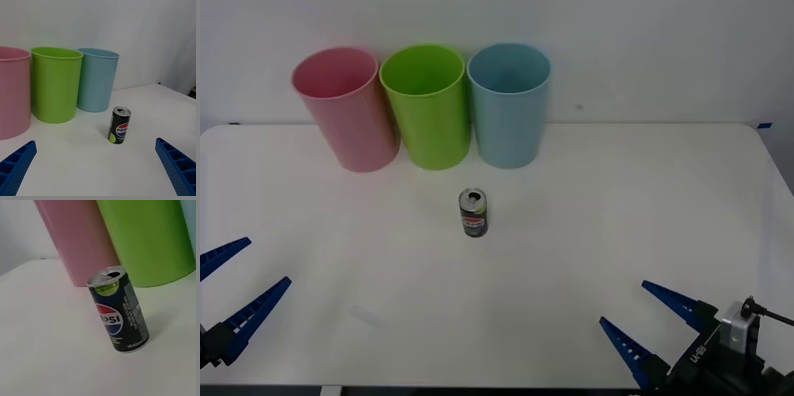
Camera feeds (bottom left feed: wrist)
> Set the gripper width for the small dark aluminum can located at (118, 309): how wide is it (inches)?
2 inches
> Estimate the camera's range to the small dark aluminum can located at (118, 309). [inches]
16 inches
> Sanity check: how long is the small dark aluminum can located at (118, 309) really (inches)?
4 inches
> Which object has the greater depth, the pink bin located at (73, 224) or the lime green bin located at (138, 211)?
the pink bin
